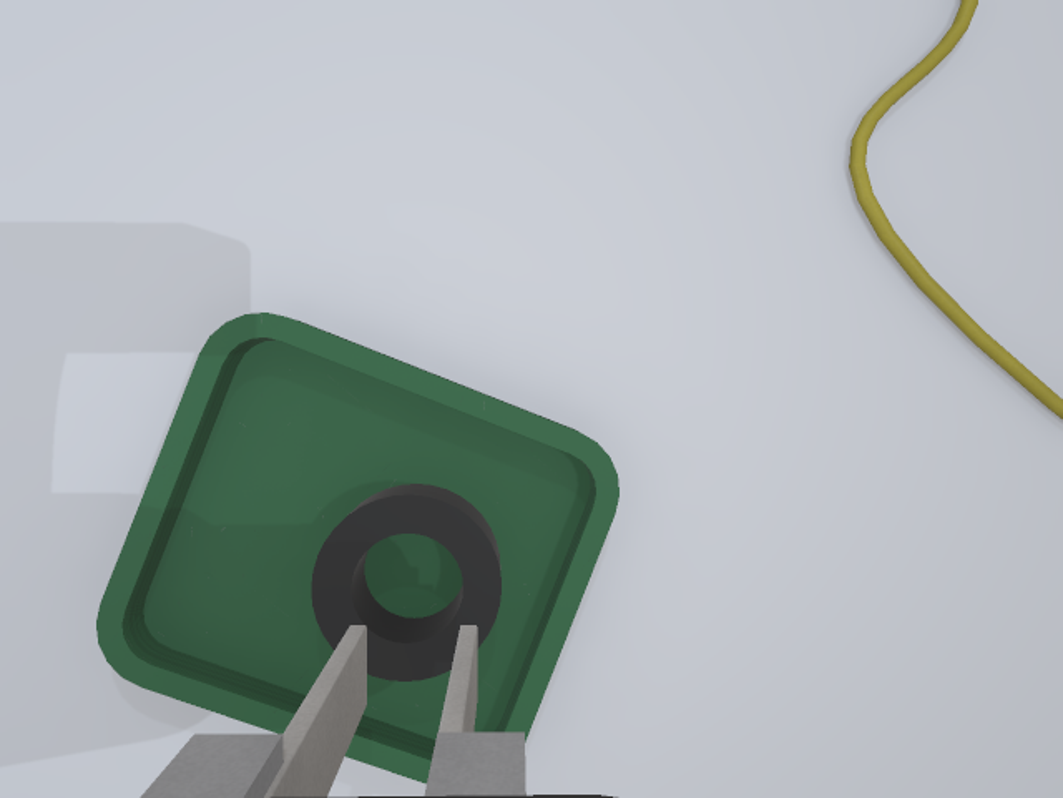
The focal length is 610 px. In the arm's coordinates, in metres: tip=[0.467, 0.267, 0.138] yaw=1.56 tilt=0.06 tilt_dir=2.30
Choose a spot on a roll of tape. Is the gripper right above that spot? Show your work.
Roll of tape: pixel (389, 630)
Where the gripper would land: (430, 601)
Error right in the image ≈ -0.011 m
Error up in the image ≈ -0.004 m
Image right, in the arm's axes = (cos(yaw), sin(yaw)) = (cos(1.56), sin(1.56)) = (0.011, 1.000)
Image up, in the arm's axes = (-sin(yaw), cos(yaw)) = (-1.000, 0.011)
Move = error right · image right + error up · image up = -0.011 · (0.011, 1.000) + (-0.004) · (-1.000, 0.011) = (0.004, -0.011) m
Goal = tip + move = (0.467, 0.267) + (0.004, -0.011) = (0.471, 0.256) m
Distance to move = √(0.004² + (-0.011)²) = 0.012 m
Lined up (within 0.02 m)? 0.012 < 0.02, so yes
